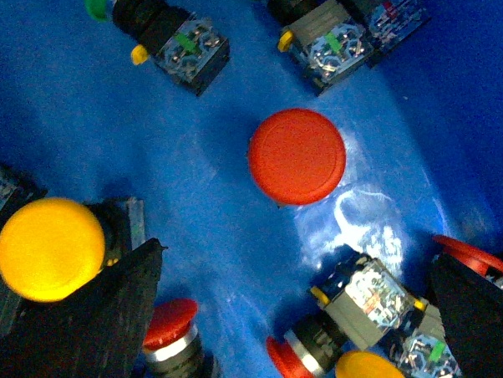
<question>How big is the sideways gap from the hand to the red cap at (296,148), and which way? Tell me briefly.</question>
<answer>About 0.2 centimeters to the right.</answer>
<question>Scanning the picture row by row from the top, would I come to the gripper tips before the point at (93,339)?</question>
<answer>Yes.</answer>
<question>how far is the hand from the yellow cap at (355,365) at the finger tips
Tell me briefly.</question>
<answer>Close to 9.0 centimeters.</answer>
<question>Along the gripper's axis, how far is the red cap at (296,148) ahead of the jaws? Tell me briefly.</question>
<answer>Something like 3.3 centimeters.</answer>
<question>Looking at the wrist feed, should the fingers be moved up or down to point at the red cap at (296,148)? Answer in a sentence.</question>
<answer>The answer is up.</answer>
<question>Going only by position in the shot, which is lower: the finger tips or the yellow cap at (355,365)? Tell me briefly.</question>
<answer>In the shot, the yellow cap at (355,365) appears lower than the finger tips.</answer>
